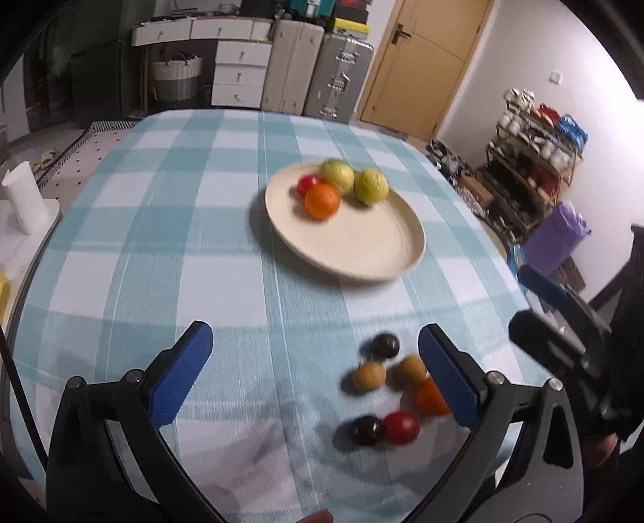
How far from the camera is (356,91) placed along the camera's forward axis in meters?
1.42

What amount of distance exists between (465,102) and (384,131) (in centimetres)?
97.9

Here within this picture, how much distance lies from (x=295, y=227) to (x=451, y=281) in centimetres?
21.0

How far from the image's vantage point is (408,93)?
6.180ft

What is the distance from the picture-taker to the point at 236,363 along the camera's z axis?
0.17 meters

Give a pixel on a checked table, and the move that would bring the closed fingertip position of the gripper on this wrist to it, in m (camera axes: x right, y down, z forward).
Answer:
(169, 225), offset (-0.157, -0.063, 0.102)

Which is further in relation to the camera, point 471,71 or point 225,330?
point 471,71

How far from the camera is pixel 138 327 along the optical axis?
15.8 cm

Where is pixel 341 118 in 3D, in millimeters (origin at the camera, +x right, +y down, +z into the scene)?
(184, -948, 1581)

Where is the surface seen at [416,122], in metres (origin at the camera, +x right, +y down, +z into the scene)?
(1.024, -1.323, 2.136)

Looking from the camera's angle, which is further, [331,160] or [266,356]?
[331,160]

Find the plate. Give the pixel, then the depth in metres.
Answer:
(387, 258), 0.278 metres

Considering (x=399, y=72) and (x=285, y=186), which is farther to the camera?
(x=399, y=72)

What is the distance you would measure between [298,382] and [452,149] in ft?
8.71

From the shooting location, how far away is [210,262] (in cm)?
21.8

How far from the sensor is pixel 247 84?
1.30m

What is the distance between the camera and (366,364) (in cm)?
17.4

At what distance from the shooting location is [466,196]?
1.35 meters

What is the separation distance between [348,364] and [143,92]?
6.786 feet
